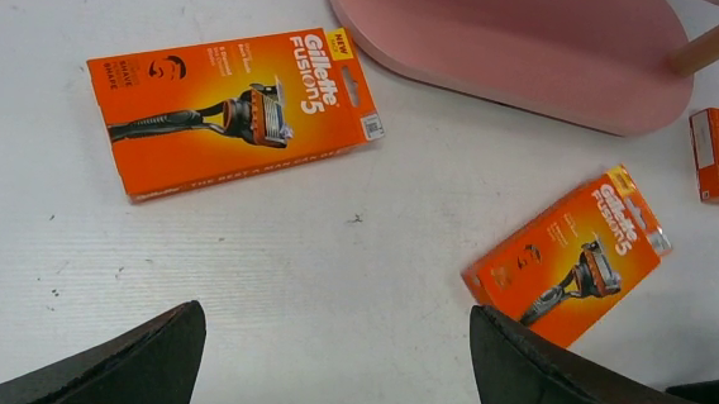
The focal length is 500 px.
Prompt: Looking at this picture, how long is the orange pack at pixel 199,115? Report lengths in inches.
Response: 7.7

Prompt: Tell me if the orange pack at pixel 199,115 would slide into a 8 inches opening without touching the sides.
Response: Yes

